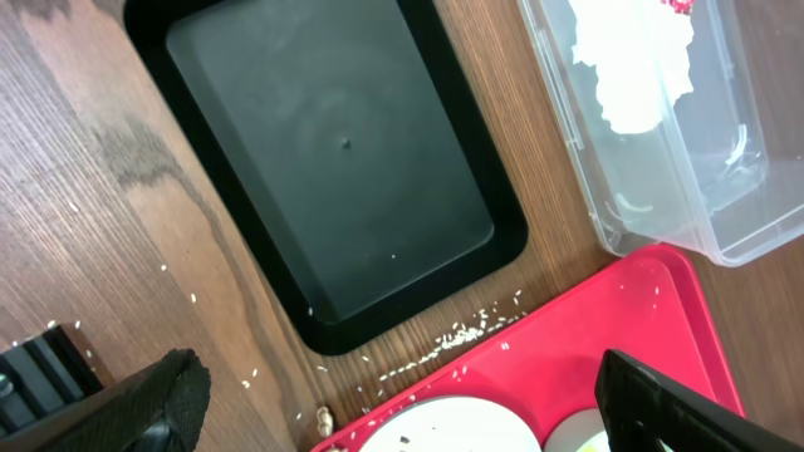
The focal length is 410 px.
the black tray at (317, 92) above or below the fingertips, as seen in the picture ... above
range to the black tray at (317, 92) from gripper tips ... 0.257m
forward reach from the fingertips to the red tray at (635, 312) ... 0.242m
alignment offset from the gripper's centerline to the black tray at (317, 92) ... left: 0.064m, then up: 0.029m
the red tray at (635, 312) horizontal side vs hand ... right
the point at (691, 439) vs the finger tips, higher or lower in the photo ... lower
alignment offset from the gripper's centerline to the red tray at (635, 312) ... right: 0.222m, then down: 0.171m
